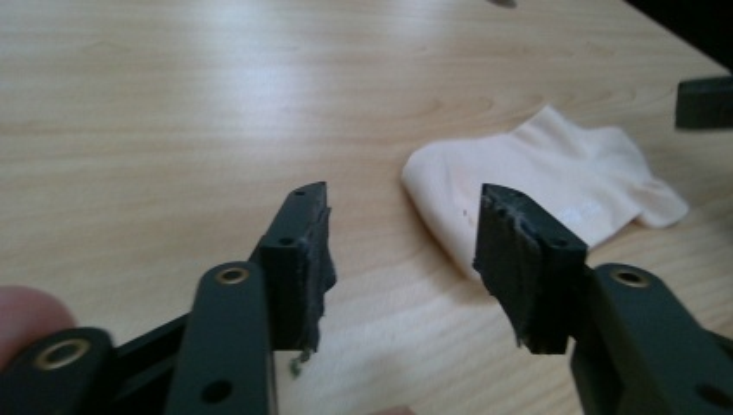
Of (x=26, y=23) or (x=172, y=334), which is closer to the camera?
(x=172, y=334)

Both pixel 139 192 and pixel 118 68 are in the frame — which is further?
pixel 118 68

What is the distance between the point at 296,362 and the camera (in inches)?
4.69

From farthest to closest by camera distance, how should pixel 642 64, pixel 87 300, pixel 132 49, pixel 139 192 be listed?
1. pixel 642 64
2. pixel 132 49
3. pixel 139 192
4. pixel 87 300

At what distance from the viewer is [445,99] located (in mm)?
238

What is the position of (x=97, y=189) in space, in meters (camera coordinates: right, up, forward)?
(-0.100, 0.007, 0.139)

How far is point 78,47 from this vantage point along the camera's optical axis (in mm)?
183

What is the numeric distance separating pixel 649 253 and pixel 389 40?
20.8 centimetres

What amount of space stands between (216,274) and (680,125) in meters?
0.267

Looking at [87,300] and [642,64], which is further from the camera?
[642,64]

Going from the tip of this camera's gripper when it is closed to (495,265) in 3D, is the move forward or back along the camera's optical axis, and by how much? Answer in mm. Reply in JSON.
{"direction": "back", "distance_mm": 20}

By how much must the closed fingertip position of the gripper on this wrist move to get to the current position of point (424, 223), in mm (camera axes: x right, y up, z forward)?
(16, 0, 55)

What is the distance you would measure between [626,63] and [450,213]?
332mm

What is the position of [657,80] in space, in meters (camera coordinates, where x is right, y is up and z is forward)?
(0.278, 0.122, 0.356)

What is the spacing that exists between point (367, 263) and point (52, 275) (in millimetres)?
104

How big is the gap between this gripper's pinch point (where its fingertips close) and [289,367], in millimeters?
55

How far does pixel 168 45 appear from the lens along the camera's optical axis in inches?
7.95

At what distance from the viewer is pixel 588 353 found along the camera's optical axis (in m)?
0.068

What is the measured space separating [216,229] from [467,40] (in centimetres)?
25.5

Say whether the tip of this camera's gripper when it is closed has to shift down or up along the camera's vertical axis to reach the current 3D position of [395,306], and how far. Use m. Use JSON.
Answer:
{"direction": "down", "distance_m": 0.029}

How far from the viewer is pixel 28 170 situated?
13.6 centimetres

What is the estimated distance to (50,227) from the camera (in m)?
0.126

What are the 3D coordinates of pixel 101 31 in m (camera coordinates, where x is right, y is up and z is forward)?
(-0.139, 0.092, 0.194)

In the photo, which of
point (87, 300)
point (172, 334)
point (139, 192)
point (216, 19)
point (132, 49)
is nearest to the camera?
point (172, 334)

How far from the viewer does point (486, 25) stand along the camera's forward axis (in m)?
0.333

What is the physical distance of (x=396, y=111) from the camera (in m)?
0.217

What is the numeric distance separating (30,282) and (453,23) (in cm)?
32.3
